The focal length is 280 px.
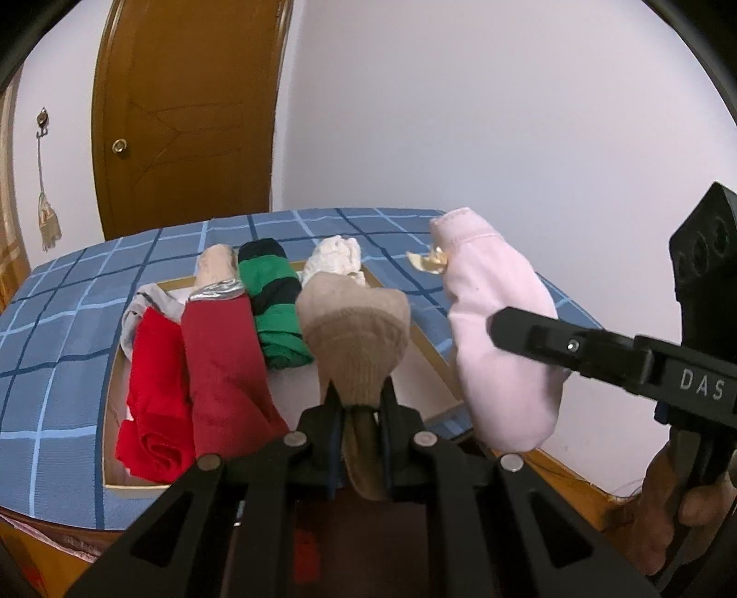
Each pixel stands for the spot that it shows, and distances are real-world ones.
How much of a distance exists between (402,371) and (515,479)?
0.210 metres

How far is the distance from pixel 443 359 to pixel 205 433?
0.214 m

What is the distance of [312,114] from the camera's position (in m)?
1.025

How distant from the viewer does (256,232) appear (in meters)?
0.476

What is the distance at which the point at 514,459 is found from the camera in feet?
0.202

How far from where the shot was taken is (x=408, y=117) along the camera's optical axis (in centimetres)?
72.5

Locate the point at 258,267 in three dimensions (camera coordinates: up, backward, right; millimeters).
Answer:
(45, -268, -104)

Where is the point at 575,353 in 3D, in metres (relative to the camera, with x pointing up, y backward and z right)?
(-0.021, -0.113, 0.108)

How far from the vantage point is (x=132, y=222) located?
3.024ft

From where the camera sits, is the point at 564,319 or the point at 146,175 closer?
the point at 564,319

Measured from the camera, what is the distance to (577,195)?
45.7 centimetres

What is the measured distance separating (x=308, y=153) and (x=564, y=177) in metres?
1.053

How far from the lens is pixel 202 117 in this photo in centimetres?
88.6

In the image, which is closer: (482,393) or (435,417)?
(482,393)

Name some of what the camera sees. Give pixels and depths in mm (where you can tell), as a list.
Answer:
- blue checked cloth (60, 331)
- pink underwear (506, 395): 143 mm
- small golden scrap (425, 262)
- brown door (184, 115): 818 mm
- shallow wooden drawer (433, 356): 273 mm

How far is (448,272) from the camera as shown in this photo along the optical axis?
16.1 cm

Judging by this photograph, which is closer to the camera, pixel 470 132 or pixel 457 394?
pixel 457 394

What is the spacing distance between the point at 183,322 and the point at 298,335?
0.329 feet
